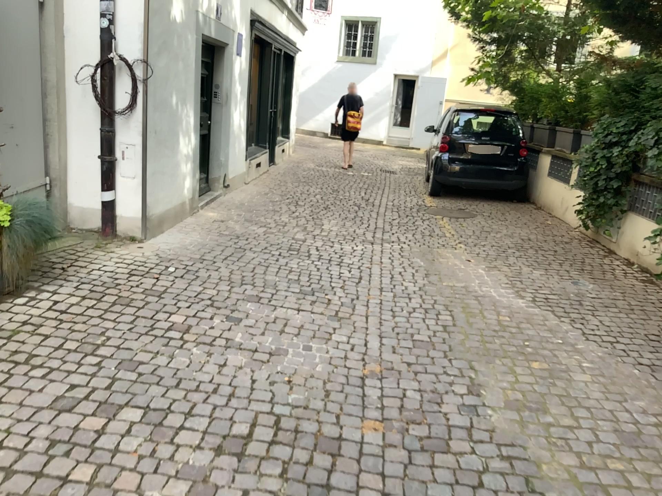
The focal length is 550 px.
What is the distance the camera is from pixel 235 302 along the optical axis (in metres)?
3.75

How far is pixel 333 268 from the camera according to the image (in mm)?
4793

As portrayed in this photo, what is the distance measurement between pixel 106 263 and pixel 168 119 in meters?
1.53

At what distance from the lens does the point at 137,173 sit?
4699 mm

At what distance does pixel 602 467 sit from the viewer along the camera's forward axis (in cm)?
233

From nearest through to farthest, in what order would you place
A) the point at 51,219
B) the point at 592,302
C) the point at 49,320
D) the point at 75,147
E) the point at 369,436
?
the point at 369,436
the point at 49,320
the point at 51,219
the point at 592,302
the point at 75,147

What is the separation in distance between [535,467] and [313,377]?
113 cm

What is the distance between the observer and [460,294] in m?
4.45

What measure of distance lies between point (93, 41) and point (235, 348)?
304 centimetres

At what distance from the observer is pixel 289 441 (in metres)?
2.32

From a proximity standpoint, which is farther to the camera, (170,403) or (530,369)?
(530,369)

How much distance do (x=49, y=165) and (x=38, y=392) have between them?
264 centimetres

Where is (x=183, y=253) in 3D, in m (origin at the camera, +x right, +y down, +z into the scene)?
(-1.19, 0.04, 4.62)

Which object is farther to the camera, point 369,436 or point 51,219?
point 51,219

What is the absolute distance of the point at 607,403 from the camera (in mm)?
2852

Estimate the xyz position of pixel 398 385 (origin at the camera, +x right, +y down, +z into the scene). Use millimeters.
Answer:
(380, 717, 2902)

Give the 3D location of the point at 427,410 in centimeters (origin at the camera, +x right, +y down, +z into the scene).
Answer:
(49, 79, 268)

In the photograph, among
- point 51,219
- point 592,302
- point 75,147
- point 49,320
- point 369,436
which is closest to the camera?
point 369,436

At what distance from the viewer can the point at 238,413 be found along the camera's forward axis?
2.47 m

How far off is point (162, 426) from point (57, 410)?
46 cm

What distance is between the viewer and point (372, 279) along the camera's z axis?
15.3 ft

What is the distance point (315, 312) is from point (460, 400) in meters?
1.27

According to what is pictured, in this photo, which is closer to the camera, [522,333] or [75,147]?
[522,333]
